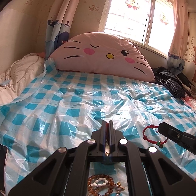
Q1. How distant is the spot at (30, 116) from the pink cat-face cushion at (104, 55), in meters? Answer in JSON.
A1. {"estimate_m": 0.732}

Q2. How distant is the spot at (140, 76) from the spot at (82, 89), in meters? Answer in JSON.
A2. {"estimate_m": 0.589}

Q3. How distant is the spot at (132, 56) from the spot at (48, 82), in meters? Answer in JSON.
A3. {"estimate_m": 0.779}

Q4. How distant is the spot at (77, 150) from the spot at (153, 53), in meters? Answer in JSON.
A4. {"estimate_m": 1.385}

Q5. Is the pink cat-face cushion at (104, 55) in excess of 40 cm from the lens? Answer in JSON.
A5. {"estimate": true}

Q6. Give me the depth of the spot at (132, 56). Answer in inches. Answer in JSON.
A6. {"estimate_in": 31.9}

